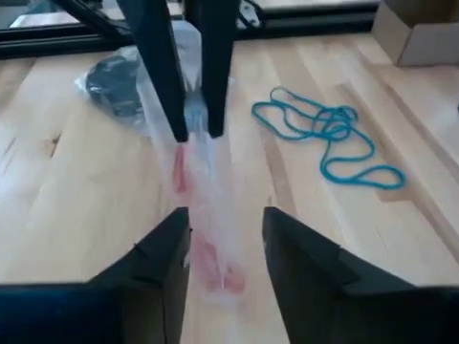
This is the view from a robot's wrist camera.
How far to go forward till I'm level with the cardboard box @ (422,36)? Answer: Approx. 31.6 centimeters.
how far should the hand go to the side and up or down to be in front of the cardboard box @ (422,36) Answer: Move 25.8 centimeters to the right and 7.7 centimeters up to align with the cardboard box @ (422,36).
